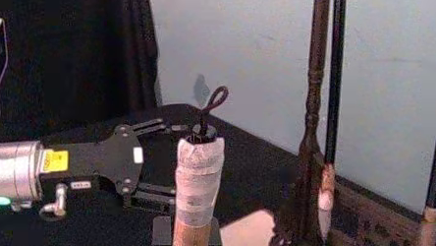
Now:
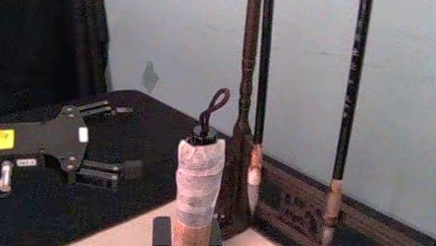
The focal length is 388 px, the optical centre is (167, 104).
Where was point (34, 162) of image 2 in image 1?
[89, 185]
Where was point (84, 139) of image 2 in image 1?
[139, 159]
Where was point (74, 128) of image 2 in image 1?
[128, 148]
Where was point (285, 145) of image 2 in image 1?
[352, 160]
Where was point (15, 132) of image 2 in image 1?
[68, 153]
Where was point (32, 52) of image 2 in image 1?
[83, 68]
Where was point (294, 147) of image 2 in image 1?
[363, 163]
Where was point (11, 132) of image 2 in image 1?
[65, 153]
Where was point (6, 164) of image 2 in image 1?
[60, 187]
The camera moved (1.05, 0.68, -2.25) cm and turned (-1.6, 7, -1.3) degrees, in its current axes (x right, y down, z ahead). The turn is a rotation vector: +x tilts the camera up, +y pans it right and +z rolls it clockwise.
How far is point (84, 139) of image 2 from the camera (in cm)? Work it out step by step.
Same point in image 1: (139, 159)
Lens distortion: small
Without the rotation = (139, 159) rotated by (1.6, -7, 1.3) degrees = (90, 148)
Disparity in y = 148 - 139 = 9 px, too small to triangulate
Depth by eye ≈ 38.4 cm
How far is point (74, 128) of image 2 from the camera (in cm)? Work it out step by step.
Same point in image 1: (128, 148)
Lens distortion: small
Without the rotation = (128, 148) rotated by (1.6, -7, 1.3) degrees = (79, 136)
Disparity in y = 136 - 128 = 8 px, too small to triangulate
Depth by eye ≈ 39.5 cm
